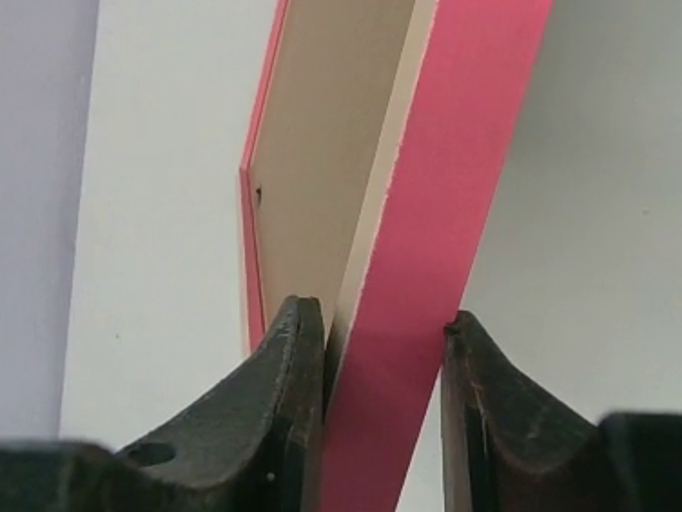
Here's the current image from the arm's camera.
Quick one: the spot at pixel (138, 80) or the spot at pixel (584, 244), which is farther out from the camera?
spot at pixel (138, 80)
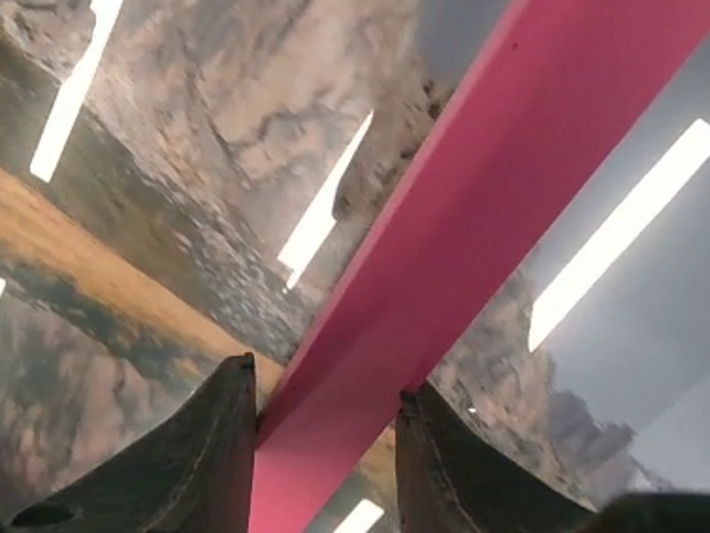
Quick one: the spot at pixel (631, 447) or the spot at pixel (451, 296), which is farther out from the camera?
spot at pixel (631, 447)
